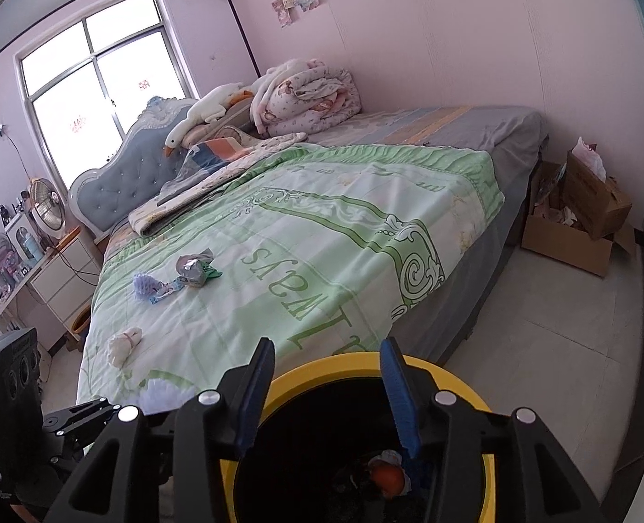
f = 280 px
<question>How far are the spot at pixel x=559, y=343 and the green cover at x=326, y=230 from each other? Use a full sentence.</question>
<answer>The Euclidean distance from the spot at pixel x=559, y=343 to the green cover at x=326, y=230 measures 827 mm.</answer>
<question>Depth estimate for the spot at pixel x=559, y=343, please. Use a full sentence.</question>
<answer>The spot at pixel x=559, y=343 appears at a camera distance of 638 mm.</answer>
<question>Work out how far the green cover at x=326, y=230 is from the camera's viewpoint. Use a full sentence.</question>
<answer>By my estimate, the green cover at x=326, y=230 is 497 mm from the camera.</answer>
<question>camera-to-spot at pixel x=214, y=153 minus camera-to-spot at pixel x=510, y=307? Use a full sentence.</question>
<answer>The spot at pixel x=214, y=153 is more remote from the camera than the spot at pixel x=510, y=307 by 784 mm.</answer>
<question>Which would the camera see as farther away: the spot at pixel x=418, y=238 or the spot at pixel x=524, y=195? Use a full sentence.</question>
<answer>In this photo, of the spot at pixel x=418, y=238 and the spot at pixel x=524, y=195, the more distant one is the spot at pixel x=524, y=195.</answer>
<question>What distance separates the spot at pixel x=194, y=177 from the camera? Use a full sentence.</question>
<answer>In this image, the depth of the spot at pixel x=194, y=177 is roughly 1408 mm.</answer>
